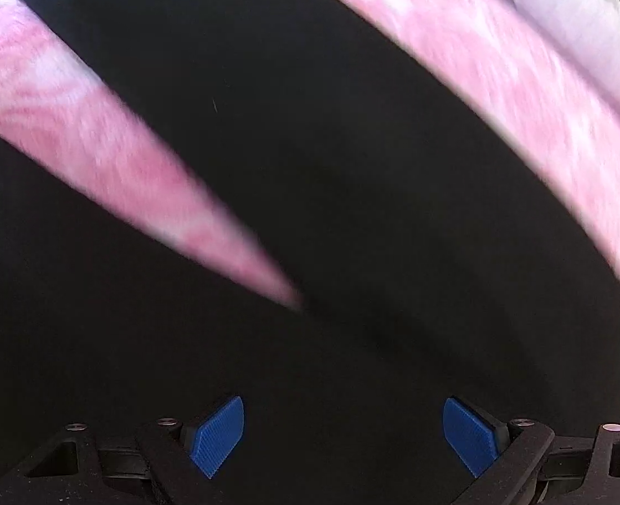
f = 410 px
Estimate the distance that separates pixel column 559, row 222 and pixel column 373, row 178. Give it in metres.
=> 0.185
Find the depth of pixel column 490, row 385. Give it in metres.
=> 0.227
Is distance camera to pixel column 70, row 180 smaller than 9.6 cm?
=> Nope
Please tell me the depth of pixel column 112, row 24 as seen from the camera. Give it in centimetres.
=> 22.4
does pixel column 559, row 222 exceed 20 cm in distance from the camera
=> Yep
